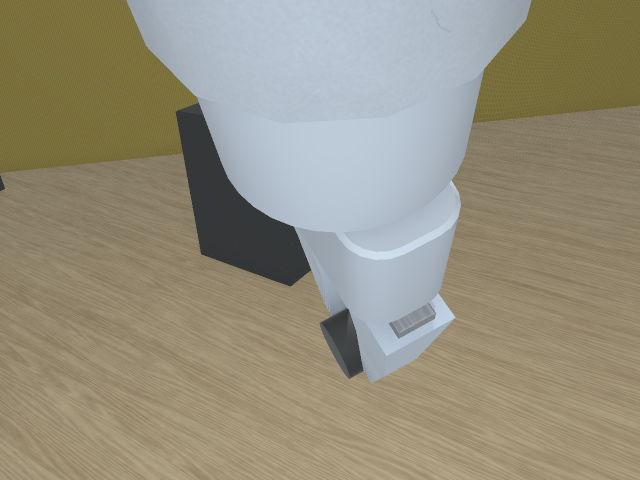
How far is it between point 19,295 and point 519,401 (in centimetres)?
180.0

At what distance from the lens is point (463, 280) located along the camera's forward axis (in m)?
2.078

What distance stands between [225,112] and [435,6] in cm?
5.0

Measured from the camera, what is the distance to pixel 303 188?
12.7 centimetres

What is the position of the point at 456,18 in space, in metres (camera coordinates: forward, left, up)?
(0.087, -0.021, 0.034)

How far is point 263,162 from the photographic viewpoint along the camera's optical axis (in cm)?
12.4

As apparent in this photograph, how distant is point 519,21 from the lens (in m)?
0.105

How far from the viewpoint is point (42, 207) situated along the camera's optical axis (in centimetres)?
281.8

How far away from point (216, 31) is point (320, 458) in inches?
57.45

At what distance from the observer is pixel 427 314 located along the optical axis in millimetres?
182

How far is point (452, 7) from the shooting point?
0.085 m

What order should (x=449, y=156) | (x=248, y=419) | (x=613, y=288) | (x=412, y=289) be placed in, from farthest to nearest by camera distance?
(x=613, y=288), (x=248, y=419), (x=412, y=289), (x=449, y=156)

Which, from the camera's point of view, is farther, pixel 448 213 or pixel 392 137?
pixel 448 213

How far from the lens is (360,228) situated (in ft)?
0.462

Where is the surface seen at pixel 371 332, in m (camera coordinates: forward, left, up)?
(0.188, -0.017, -0.031)

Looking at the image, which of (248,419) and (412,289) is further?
(248,419)

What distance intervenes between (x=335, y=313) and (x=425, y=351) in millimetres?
1505

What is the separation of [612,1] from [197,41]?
3.985 m

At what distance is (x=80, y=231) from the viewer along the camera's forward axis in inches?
101.23

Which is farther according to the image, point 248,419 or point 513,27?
point 248,419

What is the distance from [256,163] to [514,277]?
2.090 metres

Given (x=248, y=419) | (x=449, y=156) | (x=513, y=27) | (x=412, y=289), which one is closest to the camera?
(x=513, y=27)

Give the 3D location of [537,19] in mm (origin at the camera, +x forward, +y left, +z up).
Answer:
(3355, -1292, 1310)
